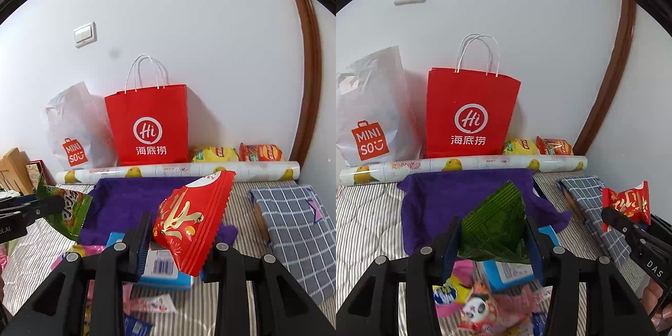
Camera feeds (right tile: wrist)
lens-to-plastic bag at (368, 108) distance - 22.4 centimetres
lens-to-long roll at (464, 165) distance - 39.4 centimetres
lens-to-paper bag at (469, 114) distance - 36.9 centimetres
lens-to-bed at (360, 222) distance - 22.7 centimetres
